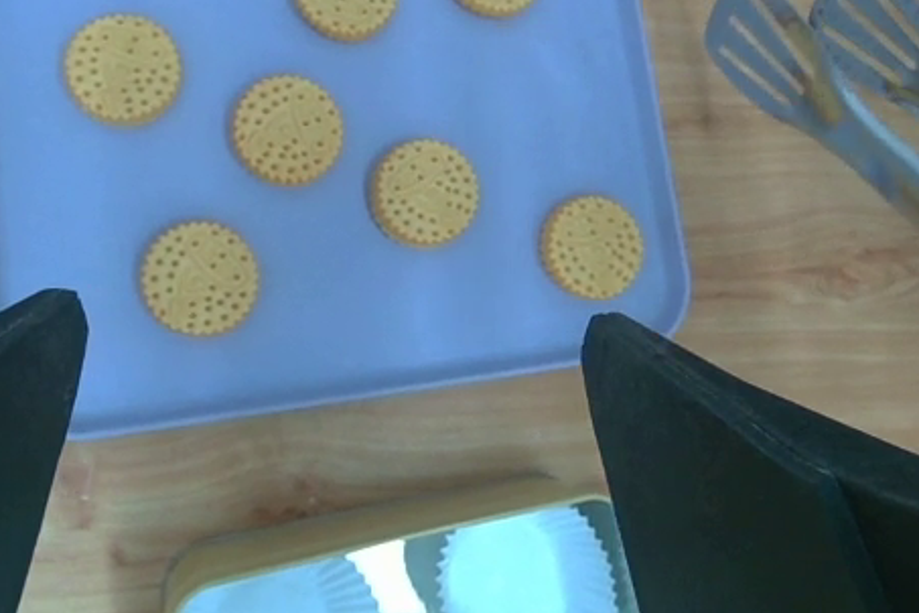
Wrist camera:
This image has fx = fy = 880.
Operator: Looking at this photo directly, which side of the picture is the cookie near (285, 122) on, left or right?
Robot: Left.
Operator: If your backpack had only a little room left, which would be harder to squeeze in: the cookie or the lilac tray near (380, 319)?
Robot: The lilac tray.
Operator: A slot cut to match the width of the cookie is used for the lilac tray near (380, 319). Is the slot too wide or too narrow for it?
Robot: Too narrow.
